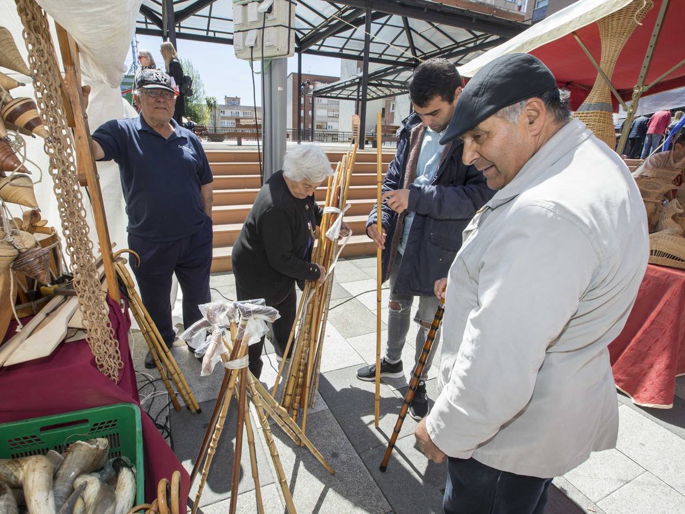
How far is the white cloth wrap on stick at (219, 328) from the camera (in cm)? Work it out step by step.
Edges: (192, 348), (264, 299)
Actual span ≈ 28.6 cm
Span in the image = √((264 − 192)² + (348 − 299)²) = 87 px
Focal length ≈ 350 px
Distance = focal length × actual span / span in the image = 350 × 28.6 / 87 = 115.1 cm
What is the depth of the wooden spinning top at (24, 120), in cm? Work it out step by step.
Edges: (3, 104), (47, 135)
Actual span ≈ 15.0 cm
Span in the image = √((47 − 3)² + (135 − 104)²) = 54 px
Distance = focal length × actual span / span in the image = 350 × 15.0 / 54 = 97.2 cm
